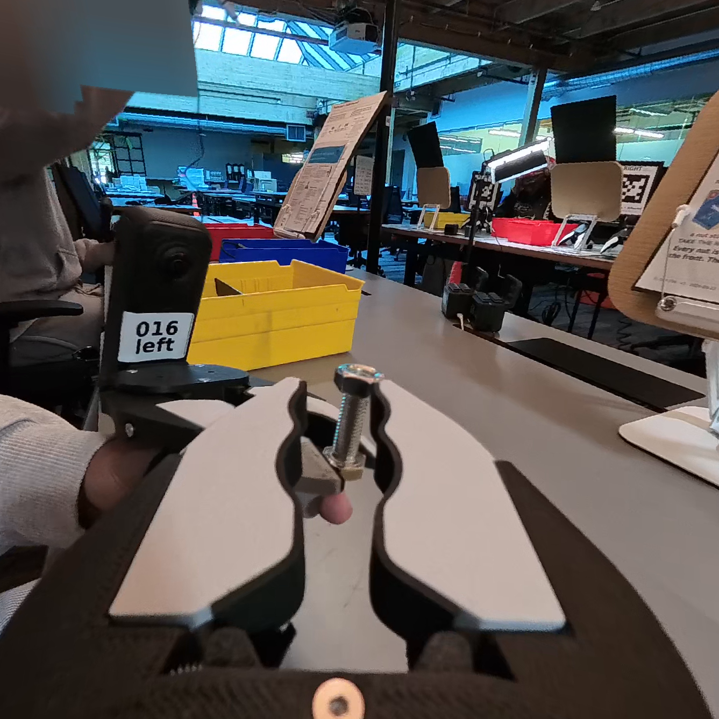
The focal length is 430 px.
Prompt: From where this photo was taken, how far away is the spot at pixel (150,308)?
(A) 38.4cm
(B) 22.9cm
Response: B

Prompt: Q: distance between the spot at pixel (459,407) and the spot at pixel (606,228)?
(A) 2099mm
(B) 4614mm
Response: A

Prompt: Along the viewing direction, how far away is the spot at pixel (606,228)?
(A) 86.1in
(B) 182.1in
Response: A

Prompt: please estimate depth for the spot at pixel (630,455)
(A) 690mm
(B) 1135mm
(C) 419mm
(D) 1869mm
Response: C

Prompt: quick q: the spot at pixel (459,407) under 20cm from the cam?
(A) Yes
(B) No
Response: B

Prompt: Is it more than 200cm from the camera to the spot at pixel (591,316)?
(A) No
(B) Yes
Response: B

